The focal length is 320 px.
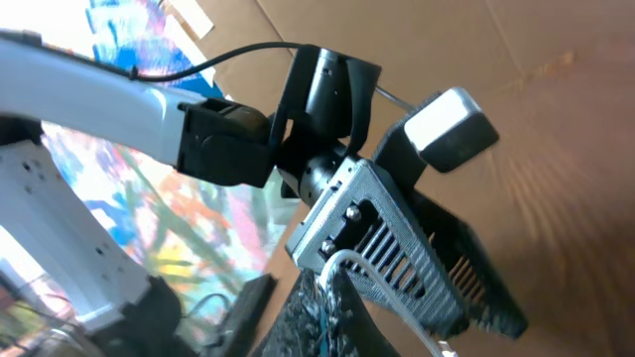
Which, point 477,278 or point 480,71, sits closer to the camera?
point 477,278

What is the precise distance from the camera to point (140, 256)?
1.25 metres

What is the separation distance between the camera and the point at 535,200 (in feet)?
1.16

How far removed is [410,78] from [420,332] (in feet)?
2.12

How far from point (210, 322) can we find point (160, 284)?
0.13m

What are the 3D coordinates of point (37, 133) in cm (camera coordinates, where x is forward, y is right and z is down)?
(31.7, -27.6, -4.4)

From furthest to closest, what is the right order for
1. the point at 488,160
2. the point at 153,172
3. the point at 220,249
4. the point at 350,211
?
1. the point at 220,249
2. the point at 153,172
3. the point at 488,160
4. the point at 350,211

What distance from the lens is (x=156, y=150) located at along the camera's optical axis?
24.8 centimetres

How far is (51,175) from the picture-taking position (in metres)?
0.32

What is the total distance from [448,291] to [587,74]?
1.937 ft

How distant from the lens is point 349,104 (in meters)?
0.24

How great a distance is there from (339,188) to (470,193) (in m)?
0.34

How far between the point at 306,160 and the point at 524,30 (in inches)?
23.79

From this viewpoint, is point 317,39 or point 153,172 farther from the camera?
point 153,172

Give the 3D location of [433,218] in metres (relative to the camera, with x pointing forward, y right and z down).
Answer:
(0.221, 0.081, 0.029)

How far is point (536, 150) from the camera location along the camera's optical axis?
427 millimetres

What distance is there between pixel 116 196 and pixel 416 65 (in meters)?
1.08

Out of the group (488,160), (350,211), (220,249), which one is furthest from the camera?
(220,249)

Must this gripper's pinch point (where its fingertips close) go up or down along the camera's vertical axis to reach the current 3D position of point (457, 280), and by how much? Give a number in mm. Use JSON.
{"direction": "down", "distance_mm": 34}

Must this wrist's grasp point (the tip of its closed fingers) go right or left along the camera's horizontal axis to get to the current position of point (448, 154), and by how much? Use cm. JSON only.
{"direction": "right", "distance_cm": 8.0}

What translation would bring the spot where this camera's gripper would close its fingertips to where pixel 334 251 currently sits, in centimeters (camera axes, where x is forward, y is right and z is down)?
(6.3, 1.0, 0.2)

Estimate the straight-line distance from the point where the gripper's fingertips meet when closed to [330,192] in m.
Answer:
0.08

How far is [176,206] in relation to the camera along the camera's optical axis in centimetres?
109.0

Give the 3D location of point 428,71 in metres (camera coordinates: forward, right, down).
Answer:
(0.677, 0.239, -0.222)

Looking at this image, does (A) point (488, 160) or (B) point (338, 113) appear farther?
(A) point (488, 160)

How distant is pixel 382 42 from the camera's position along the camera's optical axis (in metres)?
0.67

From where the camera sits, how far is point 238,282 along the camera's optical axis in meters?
1.18
